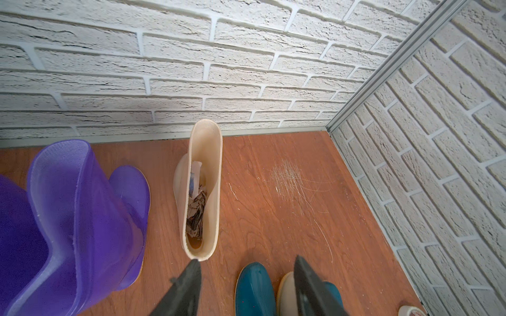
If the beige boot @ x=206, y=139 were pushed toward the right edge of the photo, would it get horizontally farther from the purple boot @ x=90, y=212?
Yes.
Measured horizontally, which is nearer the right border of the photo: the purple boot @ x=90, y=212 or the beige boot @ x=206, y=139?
The beige boot.
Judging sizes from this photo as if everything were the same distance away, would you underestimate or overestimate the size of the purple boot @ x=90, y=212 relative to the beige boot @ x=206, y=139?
Overestimate.
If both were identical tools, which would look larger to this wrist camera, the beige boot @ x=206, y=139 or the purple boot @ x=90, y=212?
The purple boot.
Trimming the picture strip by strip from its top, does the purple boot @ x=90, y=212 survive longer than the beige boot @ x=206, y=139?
Yes.
